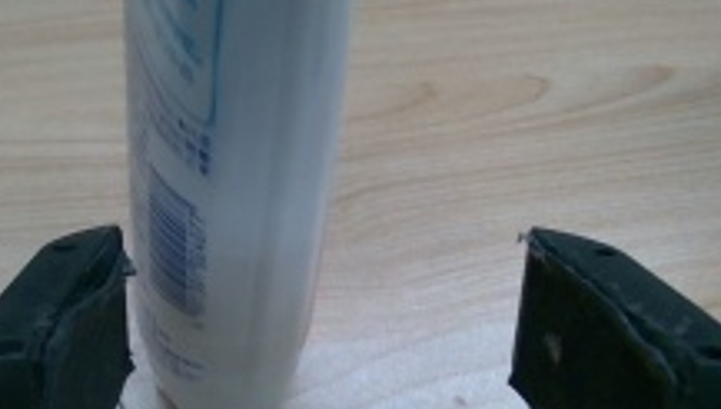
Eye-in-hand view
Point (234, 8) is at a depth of 0.087 m.
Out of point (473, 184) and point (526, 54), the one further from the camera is point (526, 54).
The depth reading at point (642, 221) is 0.236 m.
